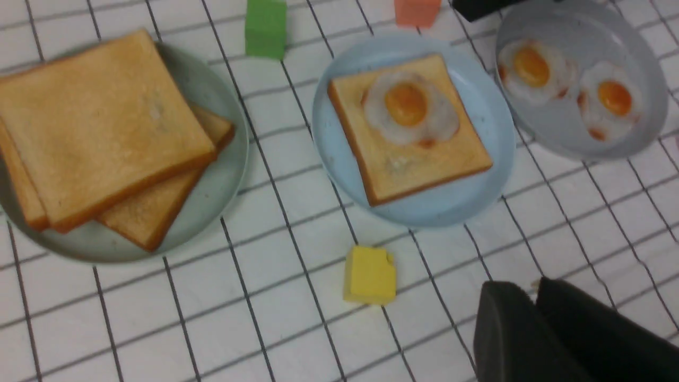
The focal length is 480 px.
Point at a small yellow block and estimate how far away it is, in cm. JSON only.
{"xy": [368, 268], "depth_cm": 35.2}
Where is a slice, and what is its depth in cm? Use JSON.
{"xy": [107, 134], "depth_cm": 35.0}
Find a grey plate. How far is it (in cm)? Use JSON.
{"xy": [574, 24], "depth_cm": 52.0}
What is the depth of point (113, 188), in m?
0.330
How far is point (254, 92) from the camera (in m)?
0.425
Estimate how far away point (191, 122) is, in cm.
35.2
